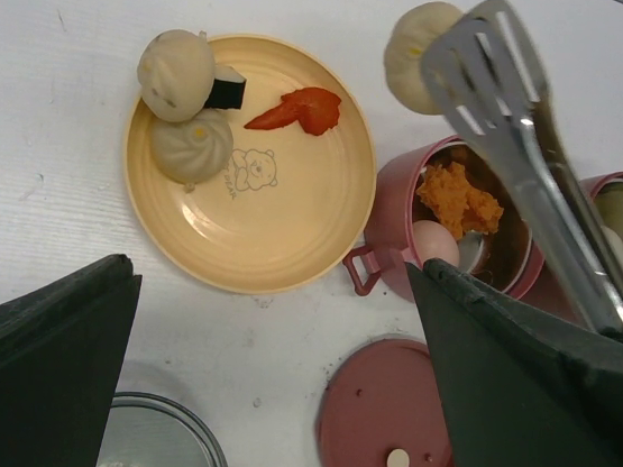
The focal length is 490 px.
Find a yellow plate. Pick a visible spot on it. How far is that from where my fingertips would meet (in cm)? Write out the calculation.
Where the fingertips would meet: pixel (275, 266), depth ~ 14.9 cm
Yellow plate: pixel (257, 232), depth ~ 38.5 cm
Forward = object depth - fingertip depth = 38.5 - 14.9 = 23.6 cm
Right of the fingertips ~ -2.3 cm
Down from the fingertips ~ 0.0 cm
Distance = sqrt(forward**2 + right**2 + down**2) = sqrt(23.6**2 + (-2.3)**2 + 0.0**2) = 23.7 cm
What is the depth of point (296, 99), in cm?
39.7
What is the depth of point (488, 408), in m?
0.096
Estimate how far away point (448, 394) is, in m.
0.122
